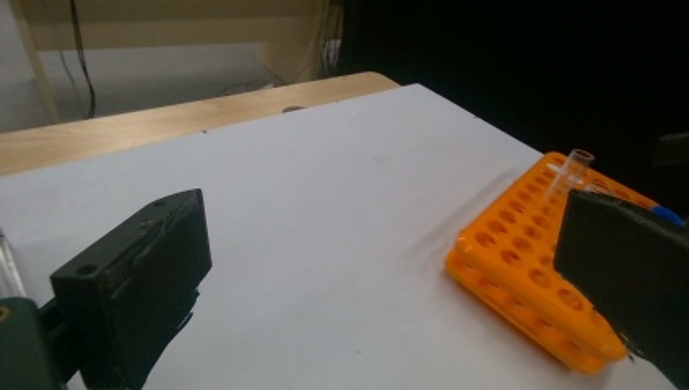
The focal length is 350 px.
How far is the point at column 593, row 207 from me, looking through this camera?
about 7.9 centimetres
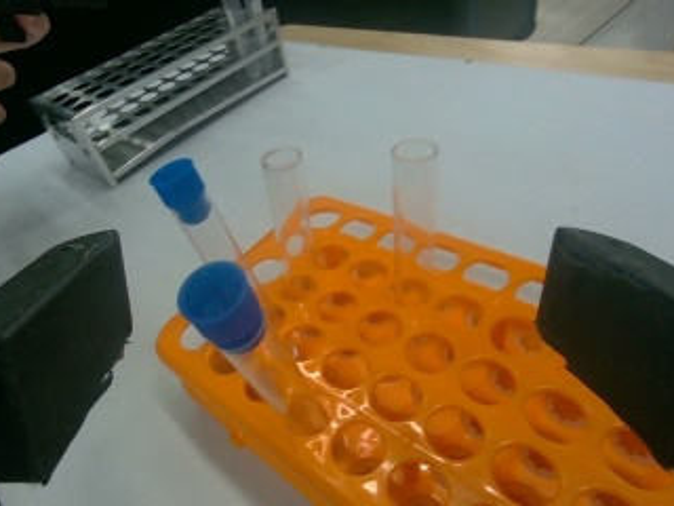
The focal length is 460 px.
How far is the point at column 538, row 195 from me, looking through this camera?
about 30.2 centimetres
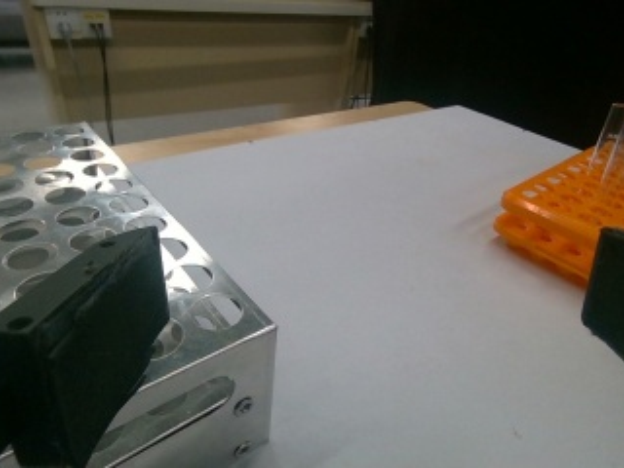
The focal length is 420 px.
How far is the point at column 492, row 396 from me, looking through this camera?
about 22.3 centimetres
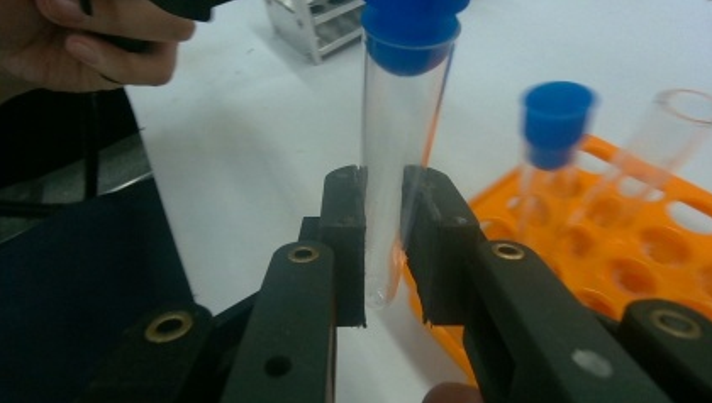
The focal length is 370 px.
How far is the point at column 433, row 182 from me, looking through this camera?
about 9.5 centimetres
